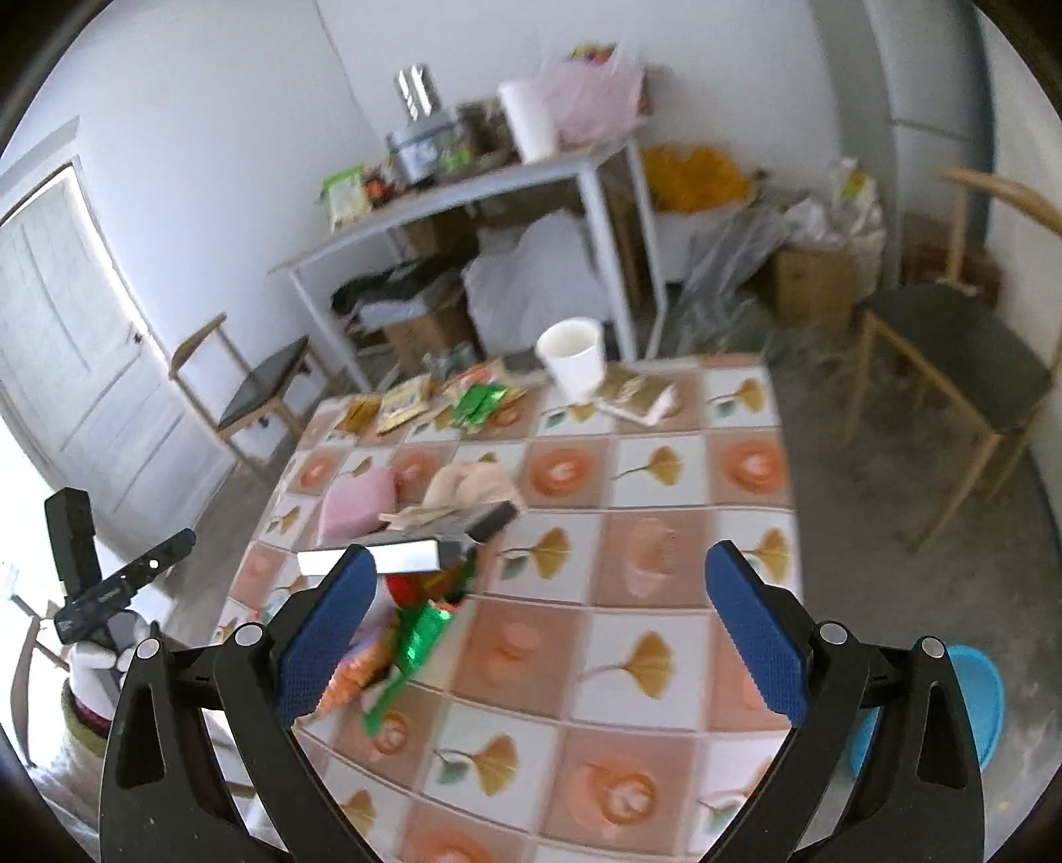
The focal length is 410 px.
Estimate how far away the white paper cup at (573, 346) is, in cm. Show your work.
Actual size ≈ 8.5 cm
Edge pixels: (558, 323), (599, 384)
Size in the image = √((599 - 558)² + (384 - 323)²) = 73 px
Depth = focal length × actual size / size in the image = 410 × 8.5 / 73 = 47.7 cm
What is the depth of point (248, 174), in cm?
124.5
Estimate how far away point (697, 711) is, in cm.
21.3
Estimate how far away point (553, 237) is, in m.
1.297
